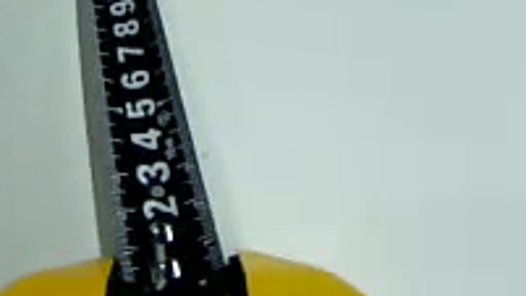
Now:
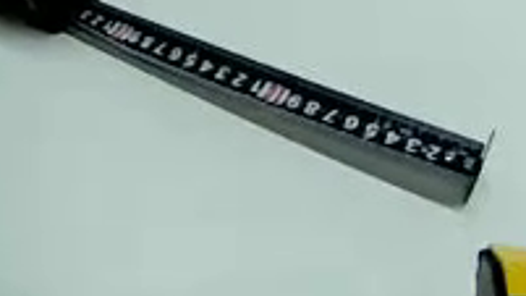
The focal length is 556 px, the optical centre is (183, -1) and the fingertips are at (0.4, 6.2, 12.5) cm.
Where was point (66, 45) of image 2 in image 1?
out of view
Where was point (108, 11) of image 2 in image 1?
out of view
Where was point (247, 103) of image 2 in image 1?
out of view
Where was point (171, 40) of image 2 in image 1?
out of view
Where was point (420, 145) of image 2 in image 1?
[148, 149]
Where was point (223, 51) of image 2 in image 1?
out of view
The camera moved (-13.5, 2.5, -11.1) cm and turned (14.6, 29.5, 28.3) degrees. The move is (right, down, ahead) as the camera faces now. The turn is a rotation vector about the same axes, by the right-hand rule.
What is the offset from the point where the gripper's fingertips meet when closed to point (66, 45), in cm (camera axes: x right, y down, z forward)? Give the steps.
Match in image 1: out of view, so can't triangulate
Depth ≈ 31.3 cm
Right of the camera = (x − centre x) × depth / focal length = (66 − 183) × 31.3 / 556 = -6.6 cm
Down from the camera = (y − centre y) × depth / focal length = (45 − (-1)) × 31.3 / 556 = 2.6 cm
From the fingertips = (right, down, depth) − fingertips = (-6.6, 2.6, 31.3) − (0.4, 6.2, 12.5) = (-7.0, -3.6, 18.8) cm
Between the fingers? no
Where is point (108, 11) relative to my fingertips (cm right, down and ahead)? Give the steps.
Match in image 1: out of view, so can't triangulate
Depth ≈ 32.1 cm
Right of the camera = (x − centre x) × depth / focal length = (108 − 183) × 32.1 / 556 = -4.3 cm
Down from the camera = (y − centre y) × depth / focal length = (11 − (-1)) × 32.1 / 556 = 0.7 cm
From the fingertips = (right, down, depth) − fingertips = (-4.3, 0.7, 32.1) − (0.4, 6.2, 12.5) = (-4.7, -5.5, 19.6) cm
Between the fingers? no
